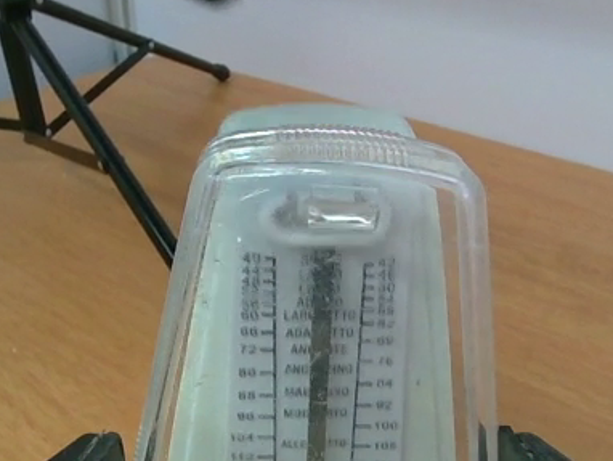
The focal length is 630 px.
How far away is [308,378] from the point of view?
88mm

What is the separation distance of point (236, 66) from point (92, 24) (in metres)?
0.259

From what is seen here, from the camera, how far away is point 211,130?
626mm

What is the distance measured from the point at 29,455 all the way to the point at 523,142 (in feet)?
1.649

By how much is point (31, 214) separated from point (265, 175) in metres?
0.434

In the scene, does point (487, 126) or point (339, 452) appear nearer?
point (339, 452)

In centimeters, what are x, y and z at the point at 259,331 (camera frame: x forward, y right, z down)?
(8.6, -0.6, 1.4)

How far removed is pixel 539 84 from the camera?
578 millimetres

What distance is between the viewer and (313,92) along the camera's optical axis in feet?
2.381

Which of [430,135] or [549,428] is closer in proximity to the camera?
[549,428]

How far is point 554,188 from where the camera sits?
1.773 ft

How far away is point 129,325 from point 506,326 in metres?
0.225

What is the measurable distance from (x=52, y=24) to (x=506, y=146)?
0.562 metres

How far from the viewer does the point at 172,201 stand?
1.638 feet

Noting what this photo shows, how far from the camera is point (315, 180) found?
0.090 metres

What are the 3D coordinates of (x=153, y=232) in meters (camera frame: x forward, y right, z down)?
(0.362, -0.088, 0.001)

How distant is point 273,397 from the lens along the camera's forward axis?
3.47 inches

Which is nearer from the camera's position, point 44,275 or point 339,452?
point 339,452

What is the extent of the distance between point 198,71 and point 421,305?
2.434 feet

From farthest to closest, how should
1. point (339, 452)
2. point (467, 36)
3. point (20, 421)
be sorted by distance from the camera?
point (467, 36) > point (20, 421) > point (339, 452)

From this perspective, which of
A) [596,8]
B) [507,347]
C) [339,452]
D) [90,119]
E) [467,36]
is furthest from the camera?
[467,36]

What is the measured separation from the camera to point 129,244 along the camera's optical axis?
44.4 centimetres

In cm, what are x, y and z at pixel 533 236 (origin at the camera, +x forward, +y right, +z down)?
(47.1, 16.9, 0.5)
